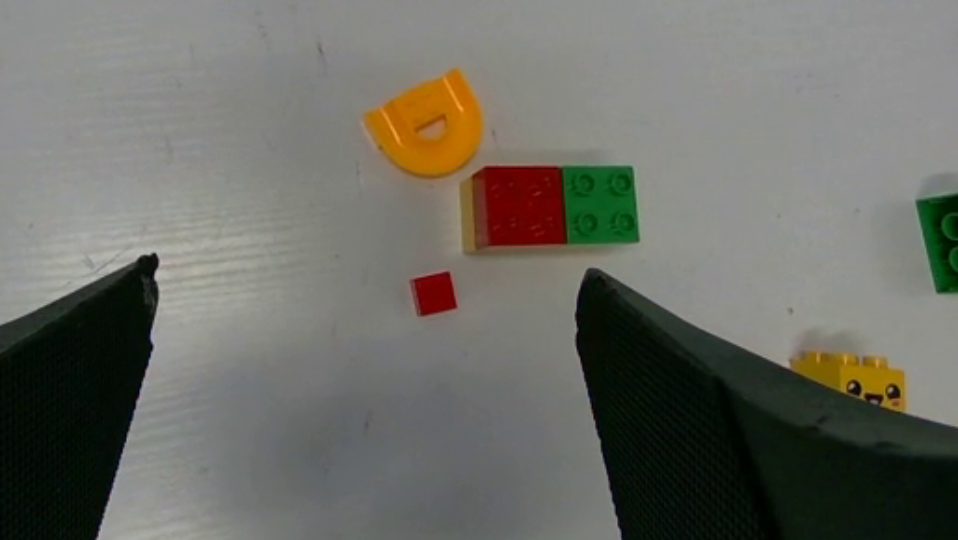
To get the yellow-on-green lego near (867,378) out of the picture by the shortest sideways route, do I slide it right or left?
Right

From the camera's view, does putting your hand on the left side of the small red lego near (434,291) and pushing move the small red lego near (434,291) toward the yellow-on-green lego near (867,378)?
Yes

Which of the orange curved lego near (445,103) or the small red lego near (434,291) sits with a smaller gap to the image's upper border?
The orange curved lego

